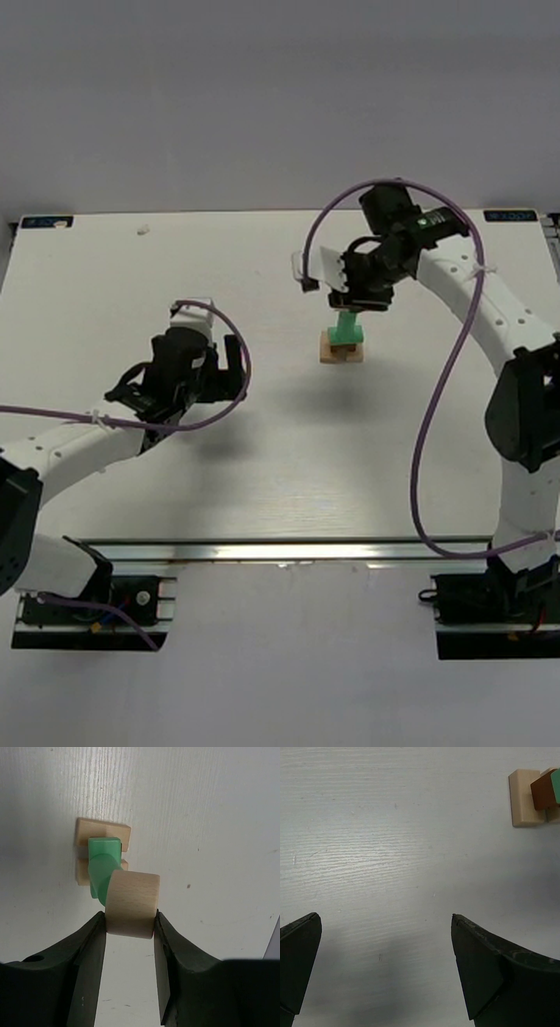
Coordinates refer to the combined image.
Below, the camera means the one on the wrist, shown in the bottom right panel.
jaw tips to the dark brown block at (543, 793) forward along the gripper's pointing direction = 151 millimetres.
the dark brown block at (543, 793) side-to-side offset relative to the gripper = 160 millimetres right.
